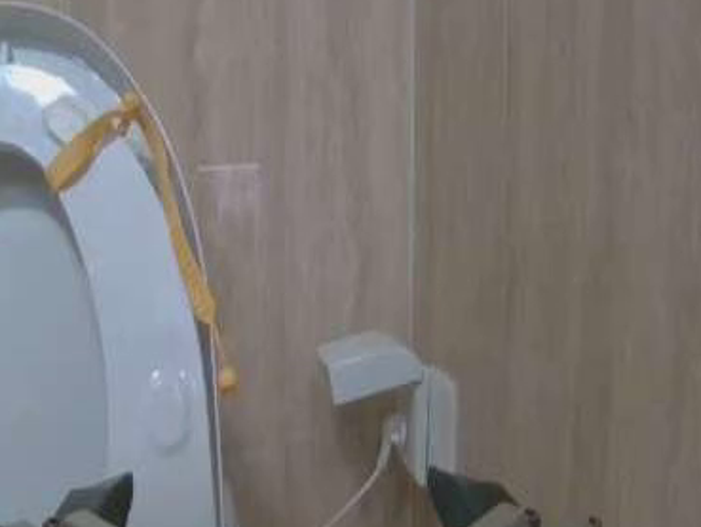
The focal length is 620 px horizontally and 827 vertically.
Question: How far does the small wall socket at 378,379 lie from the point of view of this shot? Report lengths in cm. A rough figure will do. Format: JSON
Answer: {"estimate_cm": 73}

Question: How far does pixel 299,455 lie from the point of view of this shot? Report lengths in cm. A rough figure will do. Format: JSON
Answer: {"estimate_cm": 84}

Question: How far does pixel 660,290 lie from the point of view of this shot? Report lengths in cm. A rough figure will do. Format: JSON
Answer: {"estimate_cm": 45}

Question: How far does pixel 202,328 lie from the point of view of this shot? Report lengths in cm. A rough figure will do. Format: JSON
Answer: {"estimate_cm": 49}

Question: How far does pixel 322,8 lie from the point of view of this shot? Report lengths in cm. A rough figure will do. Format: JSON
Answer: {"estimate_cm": 85}

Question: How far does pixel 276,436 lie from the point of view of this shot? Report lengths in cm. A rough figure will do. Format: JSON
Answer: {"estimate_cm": 83}

